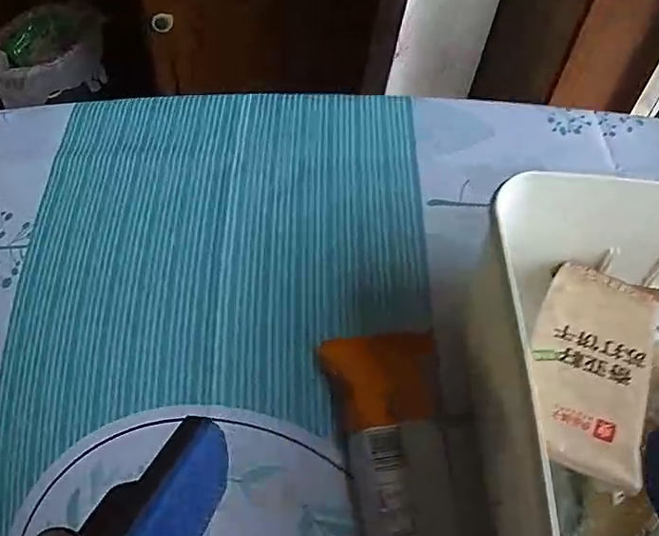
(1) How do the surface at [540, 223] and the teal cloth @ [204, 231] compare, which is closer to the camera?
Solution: the surface at [540, 223]
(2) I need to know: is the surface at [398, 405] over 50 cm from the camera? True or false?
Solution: false
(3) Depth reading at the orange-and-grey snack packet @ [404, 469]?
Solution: 23.7 cm
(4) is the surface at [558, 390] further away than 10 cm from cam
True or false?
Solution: true
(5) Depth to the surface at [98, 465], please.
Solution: 25.3 cm
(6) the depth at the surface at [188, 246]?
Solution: 31.4 cm
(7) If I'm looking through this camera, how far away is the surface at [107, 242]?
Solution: 31.4 cm
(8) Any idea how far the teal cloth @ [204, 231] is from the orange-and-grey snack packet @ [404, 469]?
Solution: 16.7 cm
